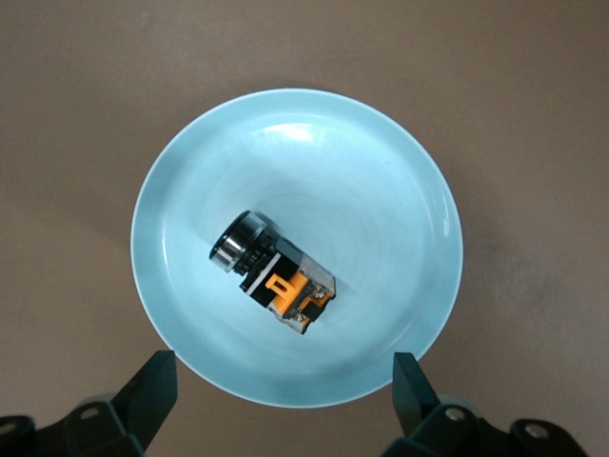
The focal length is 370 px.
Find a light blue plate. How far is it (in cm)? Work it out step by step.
Pixel: (349, 188)
Opposite edges: (131, 248), (461, 248)
Apparent size = 461 - 131 = 330 px
Physical size ≈ 18.5 cm
Distance from the camera = focal length · physical size / apparent size = 370 · 18.5 / 330 = 20.7 cm
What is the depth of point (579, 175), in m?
0.21
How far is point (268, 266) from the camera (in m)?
0.19
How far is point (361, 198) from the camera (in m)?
0.21
